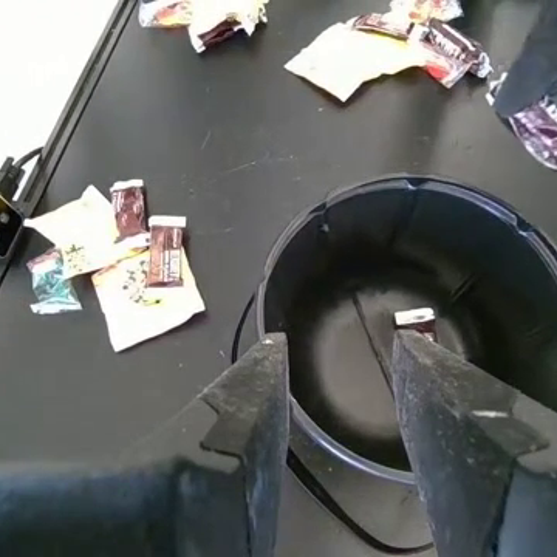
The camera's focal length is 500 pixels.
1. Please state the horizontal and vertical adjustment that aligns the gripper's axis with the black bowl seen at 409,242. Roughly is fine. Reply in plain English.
To line the gripper up with the black bowl seen at 409,242 in its own frame, it should move 8 centimetres to the right and 5 centimetres down.
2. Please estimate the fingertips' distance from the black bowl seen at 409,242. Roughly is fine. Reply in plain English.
The separation between the fingertips and the black bowl seen at 409,242 measures 27 centimetres.
